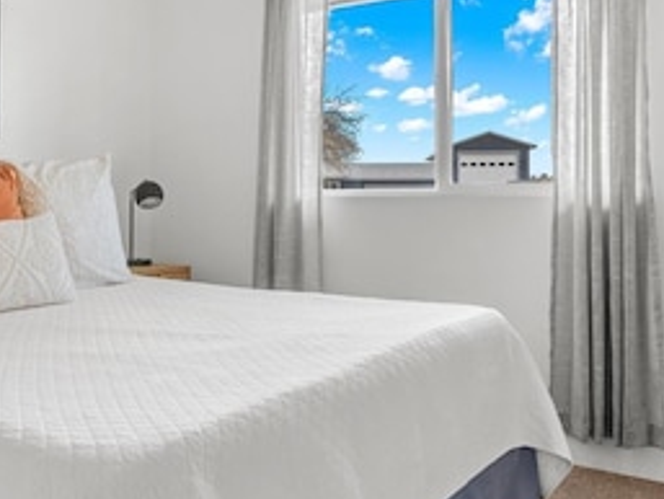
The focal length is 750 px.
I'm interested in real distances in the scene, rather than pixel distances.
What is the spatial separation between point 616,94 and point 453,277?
97cm

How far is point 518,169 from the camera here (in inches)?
135

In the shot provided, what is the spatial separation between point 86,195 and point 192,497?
6.60ft

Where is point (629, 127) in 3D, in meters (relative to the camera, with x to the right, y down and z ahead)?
(1.04, -0.45, 3.05)

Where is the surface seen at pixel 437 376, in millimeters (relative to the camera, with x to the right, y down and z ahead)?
(234, 303, 1951)

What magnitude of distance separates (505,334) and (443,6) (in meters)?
1.75

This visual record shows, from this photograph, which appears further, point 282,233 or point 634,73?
point 282,233

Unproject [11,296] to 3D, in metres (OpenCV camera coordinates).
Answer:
(-0.98, 0.15, 2.16)

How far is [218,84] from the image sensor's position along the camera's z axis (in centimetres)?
396

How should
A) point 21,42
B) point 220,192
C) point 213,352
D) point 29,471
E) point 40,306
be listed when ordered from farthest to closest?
point 220,192
point 21,42
point 40,306
point 213,352
point 29,471

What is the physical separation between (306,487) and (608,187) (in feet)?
6.98

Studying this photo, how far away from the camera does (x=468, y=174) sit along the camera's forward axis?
3510mm

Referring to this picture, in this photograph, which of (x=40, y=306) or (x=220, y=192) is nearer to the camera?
(x=40, y=306)

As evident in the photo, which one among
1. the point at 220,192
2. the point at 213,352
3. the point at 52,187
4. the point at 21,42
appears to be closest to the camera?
the point at 213,352

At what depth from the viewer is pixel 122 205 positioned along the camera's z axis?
158 inches

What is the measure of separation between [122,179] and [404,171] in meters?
1.51

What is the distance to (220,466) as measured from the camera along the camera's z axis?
1.13m

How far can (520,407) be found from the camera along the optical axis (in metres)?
2.38

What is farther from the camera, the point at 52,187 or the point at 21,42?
the point at 21,42

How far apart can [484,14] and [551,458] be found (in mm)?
1917

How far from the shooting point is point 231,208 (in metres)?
3.97

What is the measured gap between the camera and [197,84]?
13.2 ft

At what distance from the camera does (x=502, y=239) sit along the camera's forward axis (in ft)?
11.2
